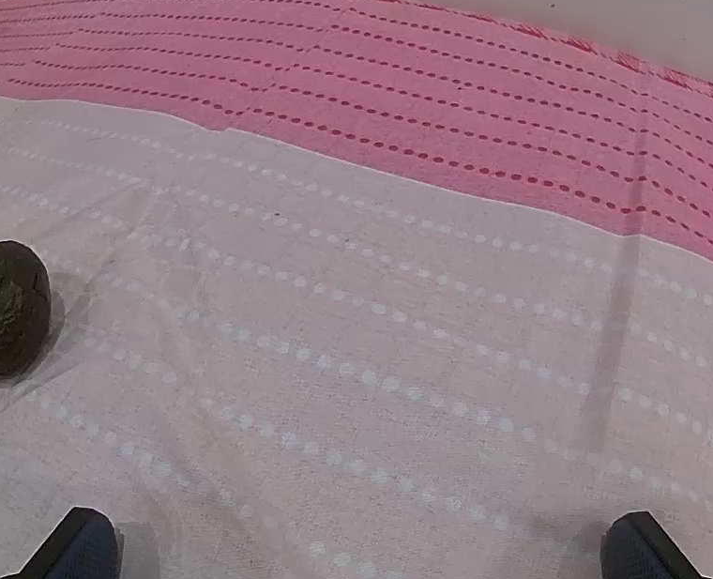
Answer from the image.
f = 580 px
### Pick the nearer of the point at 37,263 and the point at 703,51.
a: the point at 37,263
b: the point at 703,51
a: the point at 37,263

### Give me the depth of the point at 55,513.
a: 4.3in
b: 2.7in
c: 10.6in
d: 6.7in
a: 4.3in

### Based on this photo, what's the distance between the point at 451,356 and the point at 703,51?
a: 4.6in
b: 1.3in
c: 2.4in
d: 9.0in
d: 9.0in

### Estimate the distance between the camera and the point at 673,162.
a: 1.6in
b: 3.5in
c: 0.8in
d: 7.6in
d: 7.6in

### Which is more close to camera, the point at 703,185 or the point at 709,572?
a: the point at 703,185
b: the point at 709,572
b: the point at 709,572

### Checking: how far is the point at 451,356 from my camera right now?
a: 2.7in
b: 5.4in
b: 5.4in

